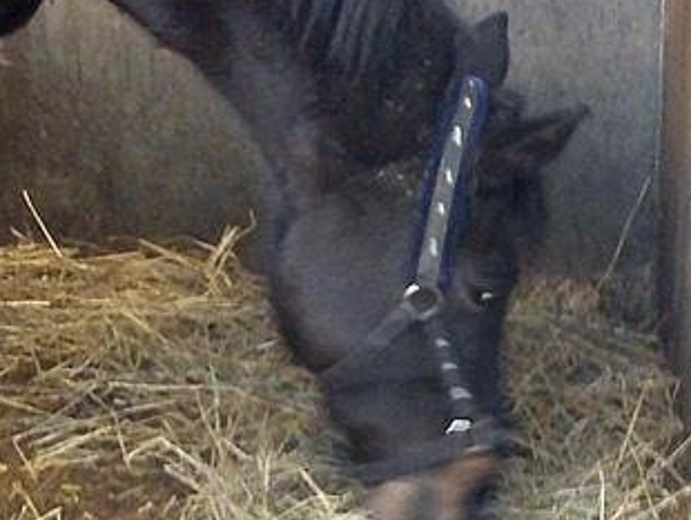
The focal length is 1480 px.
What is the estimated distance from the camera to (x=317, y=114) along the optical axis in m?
1.91

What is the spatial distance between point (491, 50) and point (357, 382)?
18.5 inches

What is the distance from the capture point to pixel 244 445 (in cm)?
248

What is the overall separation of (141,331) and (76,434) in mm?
335

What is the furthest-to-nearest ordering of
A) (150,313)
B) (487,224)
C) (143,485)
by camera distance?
(150,313)
(143,485)
(487,224)

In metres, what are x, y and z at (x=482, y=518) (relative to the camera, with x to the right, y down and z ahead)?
(0.19, 0.35, 2.02)

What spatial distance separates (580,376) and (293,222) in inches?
35.6

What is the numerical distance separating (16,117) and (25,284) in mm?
351

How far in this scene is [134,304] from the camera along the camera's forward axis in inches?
116

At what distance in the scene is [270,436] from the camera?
2.49 metres

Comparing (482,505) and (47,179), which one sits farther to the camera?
(47,179)

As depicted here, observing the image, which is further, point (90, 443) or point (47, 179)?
point (47, 179)

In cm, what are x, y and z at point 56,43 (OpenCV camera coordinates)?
(-58, -44, 307)

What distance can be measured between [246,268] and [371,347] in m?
1.17

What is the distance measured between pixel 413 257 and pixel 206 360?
959 mm

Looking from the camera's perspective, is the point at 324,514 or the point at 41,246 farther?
the point at 41,246

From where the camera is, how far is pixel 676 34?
258 cm

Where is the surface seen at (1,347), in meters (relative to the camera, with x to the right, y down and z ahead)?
(-0.63, 0.16, 2.84)

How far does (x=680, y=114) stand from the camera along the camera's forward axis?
8.21 ft

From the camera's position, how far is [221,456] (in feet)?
7.95

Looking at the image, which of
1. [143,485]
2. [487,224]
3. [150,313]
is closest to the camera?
[487,224]

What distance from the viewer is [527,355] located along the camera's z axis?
8.91 feet

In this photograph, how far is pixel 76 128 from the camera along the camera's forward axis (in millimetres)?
3125
